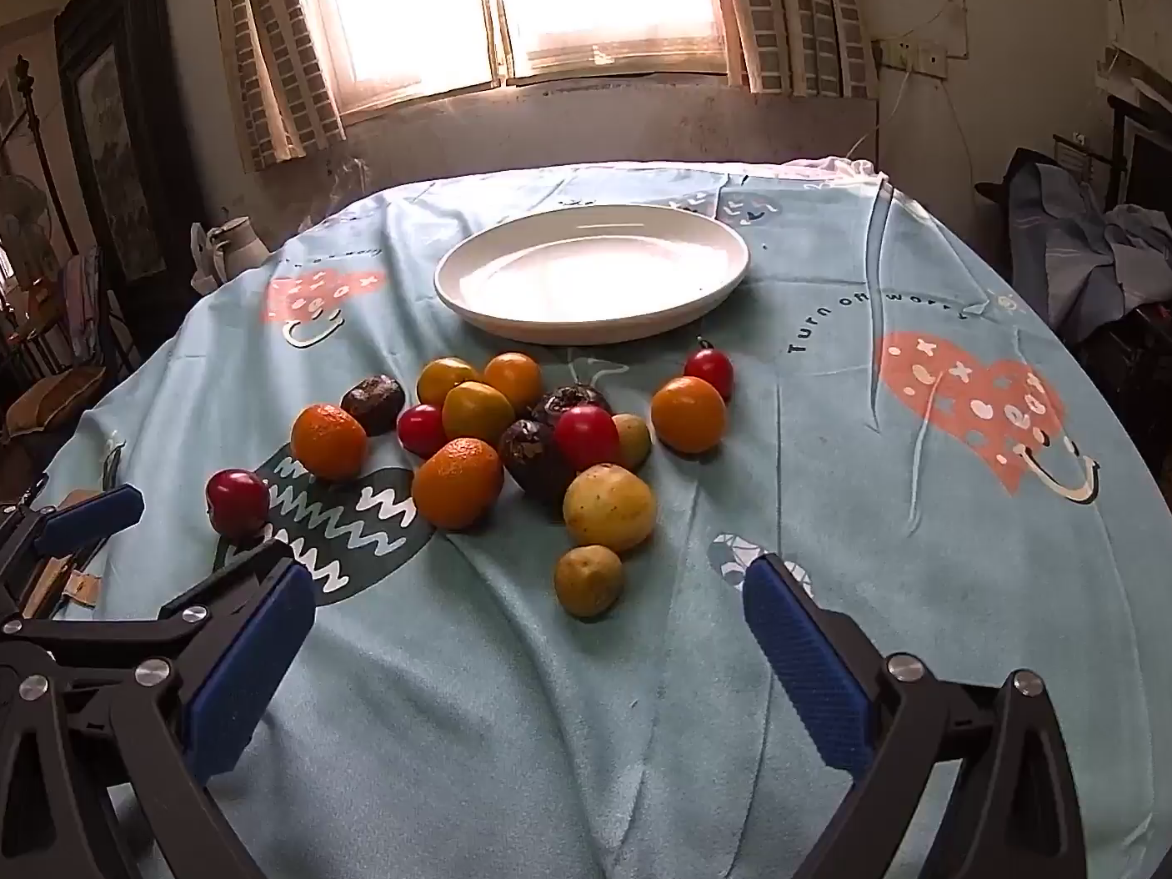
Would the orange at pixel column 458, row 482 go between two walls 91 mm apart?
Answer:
yes
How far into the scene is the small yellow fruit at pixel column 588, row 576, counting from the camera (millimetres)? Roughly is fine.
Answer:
185 mm
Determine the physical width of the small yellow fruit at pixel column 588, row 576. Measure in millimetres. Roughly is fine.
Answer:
26 mm
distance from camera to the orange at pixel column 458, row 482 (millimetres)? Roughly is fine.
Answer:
222 mm
